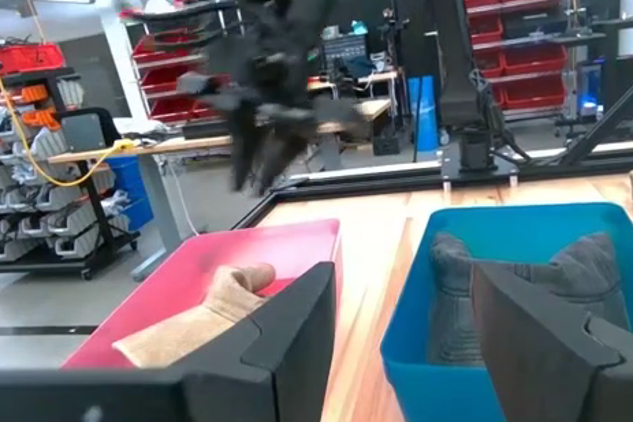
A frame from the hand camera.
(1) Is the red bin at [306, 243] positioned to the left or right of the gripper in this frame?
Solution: left
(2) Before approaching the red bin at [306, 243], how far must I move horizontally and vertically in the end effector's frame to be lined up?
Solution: left 80 mm / down 159 mm
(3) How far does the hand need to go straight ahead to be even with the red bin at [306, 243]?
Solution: 372 mm
